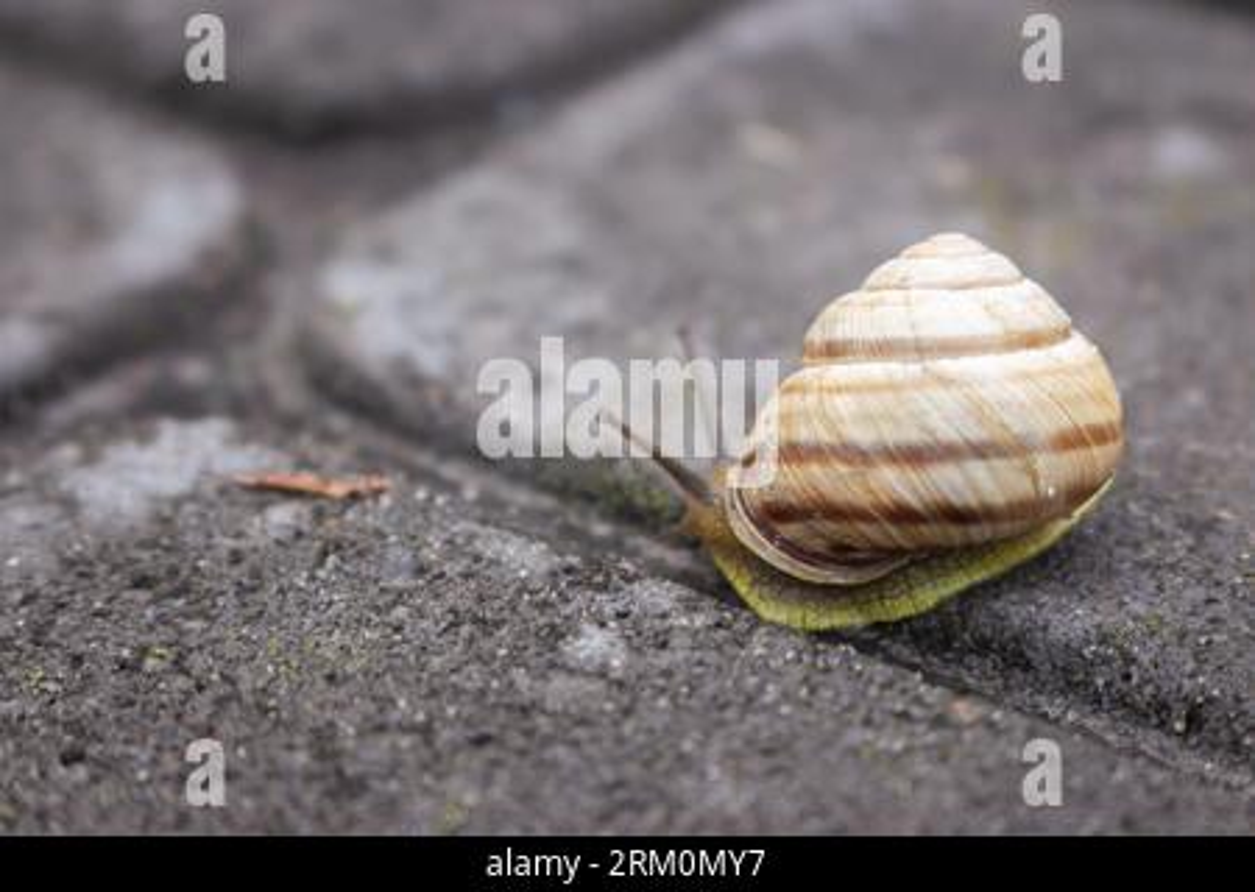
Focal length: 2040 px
the snail shell aperture needed = 3 cm
distance from camera to the snail shell = 15 cm
